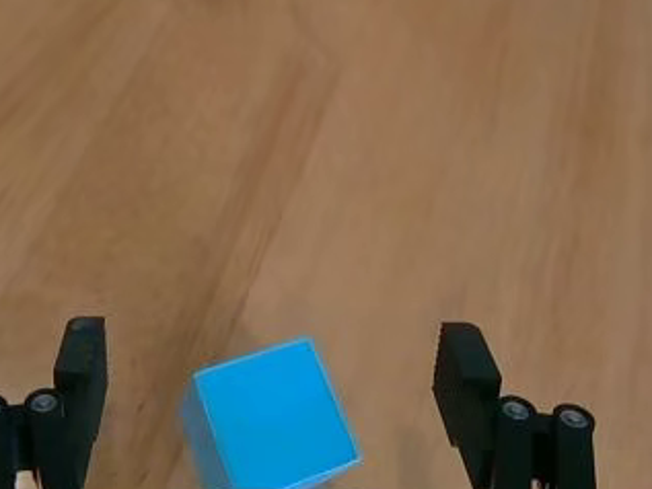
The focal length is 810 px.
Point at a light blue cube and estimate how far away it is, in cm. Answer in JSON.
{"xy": [264, 418], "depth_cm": 18.3}
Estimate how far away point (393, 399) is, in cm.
22.1
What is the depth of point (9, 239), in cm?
22.7
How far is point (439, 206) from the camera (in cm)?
25.9
